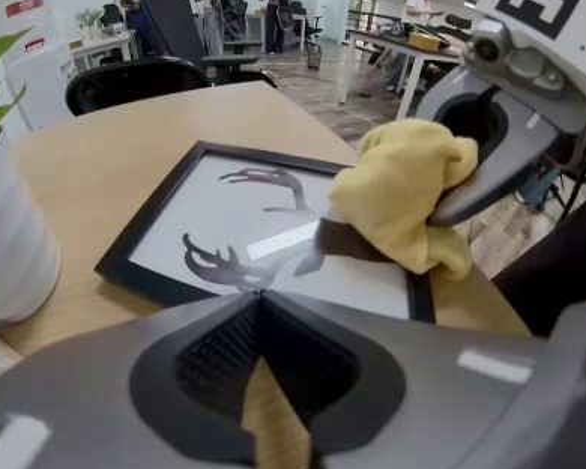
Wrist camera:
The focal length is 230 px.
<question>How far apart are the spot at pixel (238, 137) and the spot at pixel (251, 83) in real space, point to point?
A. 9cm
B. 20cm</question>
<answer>B.</answer>
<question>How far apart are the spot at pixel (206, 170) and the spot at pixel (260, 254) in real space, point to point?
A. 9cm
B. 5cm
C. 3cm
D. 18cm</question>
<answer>A.</answer>
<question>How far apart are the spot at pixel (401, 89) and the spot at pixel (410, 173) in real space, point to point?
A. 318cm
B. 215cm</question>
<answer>A.</answer>
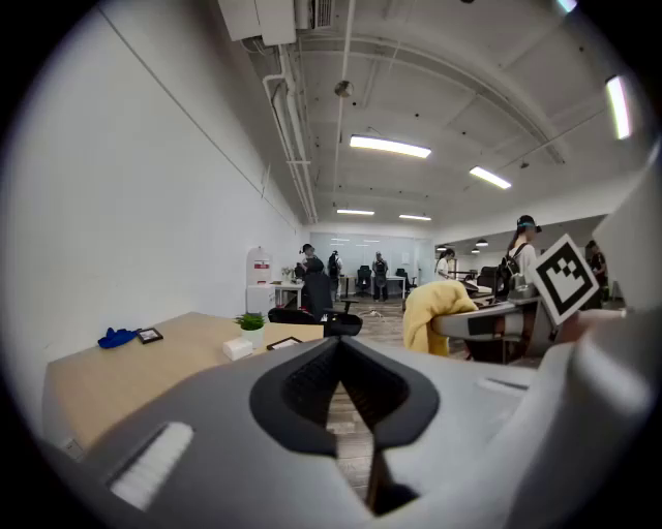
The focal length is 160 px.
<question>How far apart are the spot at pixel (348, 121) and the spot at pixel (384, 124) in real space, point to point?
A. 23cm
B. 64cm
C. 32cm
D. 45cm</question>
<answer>B.</answer>
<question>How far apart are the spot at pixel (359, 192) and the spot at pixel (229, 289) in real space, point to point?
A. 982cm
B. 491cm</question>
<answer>B.</answer>
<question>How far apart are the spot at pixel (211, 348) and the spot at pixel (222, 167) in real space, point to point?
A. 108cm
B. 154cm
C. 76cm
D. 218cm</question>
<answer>B.</answer>
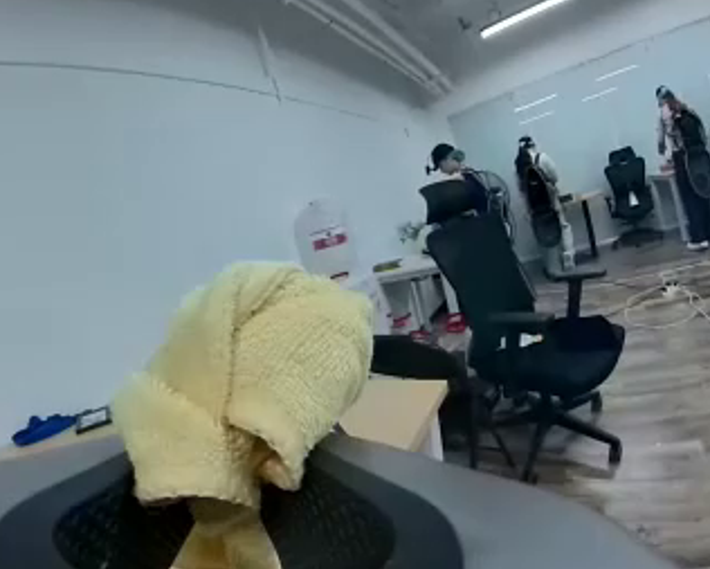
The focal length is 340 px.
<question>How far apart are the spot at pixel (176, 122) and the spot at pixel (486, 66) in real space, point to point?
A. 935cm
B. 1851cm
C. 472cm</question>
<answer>C.</answer>
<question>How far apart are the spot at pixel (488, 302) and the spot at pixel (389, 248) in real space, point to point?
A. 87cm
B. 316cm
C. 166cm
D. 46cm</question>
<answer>C.</answer>
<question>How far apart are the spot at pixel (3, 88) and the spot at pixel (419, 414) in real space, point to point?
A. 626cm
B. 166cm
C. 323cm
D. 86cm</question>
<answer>B.</answer>
